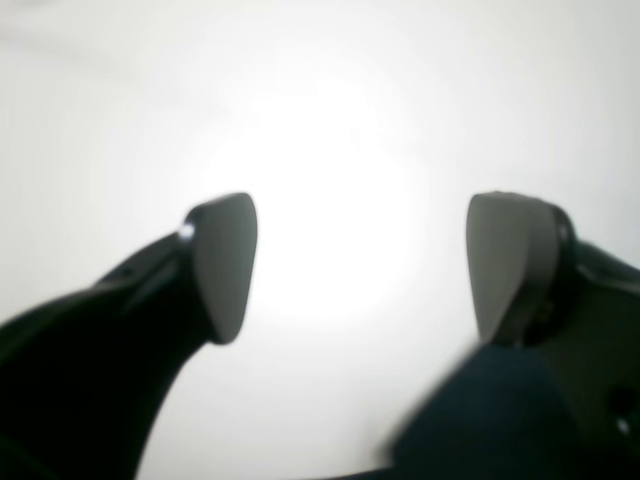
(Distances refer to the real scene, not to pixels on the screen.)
* **Euclidean point (51, 259)–point (27, 68):** 10 inches
* **camera-to-point (27, 68) distance:** 18 inches
* **farther from lens, point (609, 201) or point (551, 45):** point (551, 45)
* **point (51, 259) observed depth:** 13 inches
* **point (113, 44) distance to camera:** 17 inches
* **depth at point (592, 145):** 10 inches
